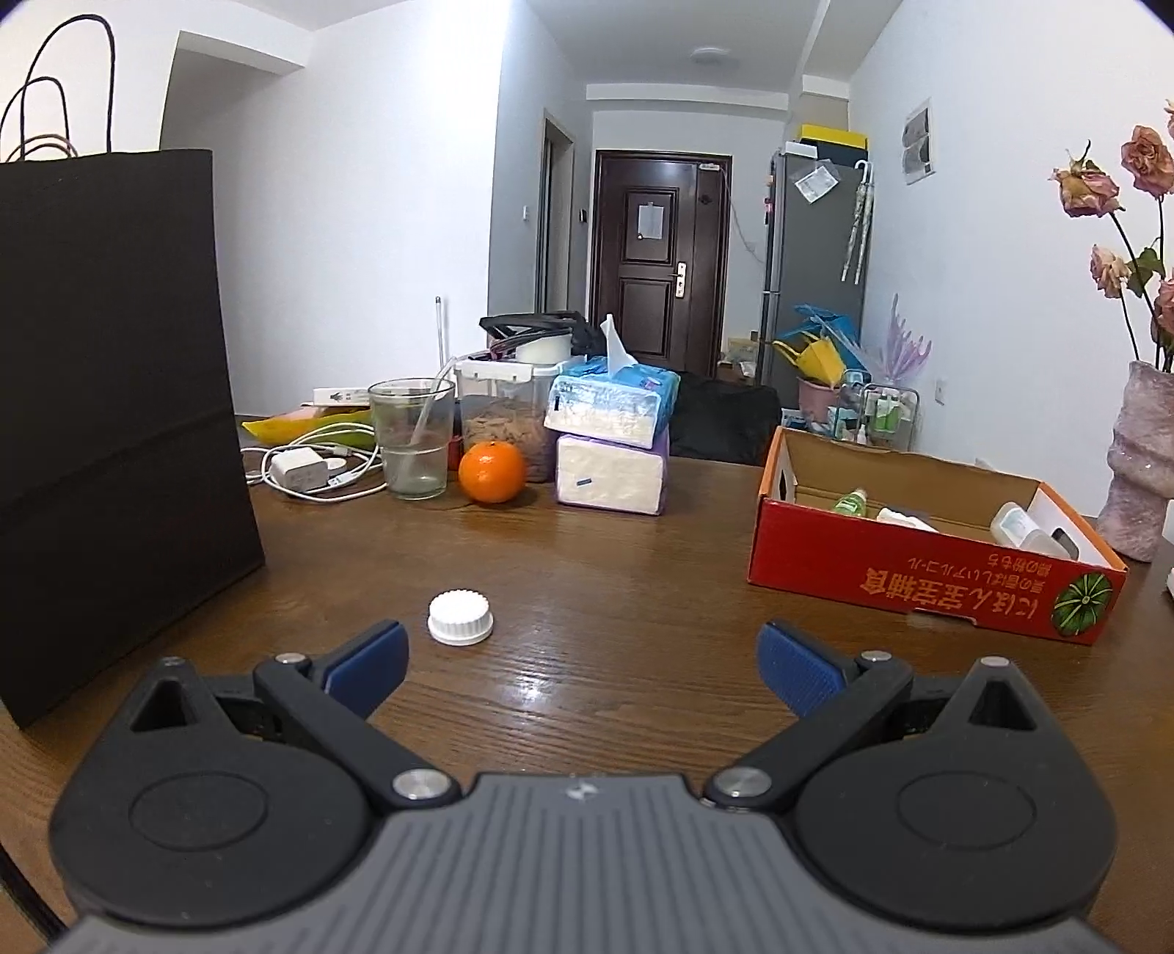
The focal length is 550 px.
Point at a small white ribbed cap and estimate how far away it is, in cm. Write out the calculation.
Position in the image: (461, 617)
Endpoints: (428, 618), (493, 618)
Size in pixels = 493 − 428 = 65 px
Real size ≈ 4.2 cm
Distance from the camera = focal length × real size / size in pixels = 550 × 4.2 / 65 = 35.5 cm
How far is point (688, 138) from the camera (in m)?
4.06
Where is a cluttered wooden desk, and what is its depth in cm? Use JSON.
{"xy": [602, 588], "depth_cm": 40.0}
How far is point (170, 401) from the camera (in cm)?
29.2
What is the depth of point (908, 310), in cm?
205.3
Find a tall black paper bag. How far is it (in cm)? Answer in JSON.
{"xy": [118, 412], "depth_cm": 25.1}
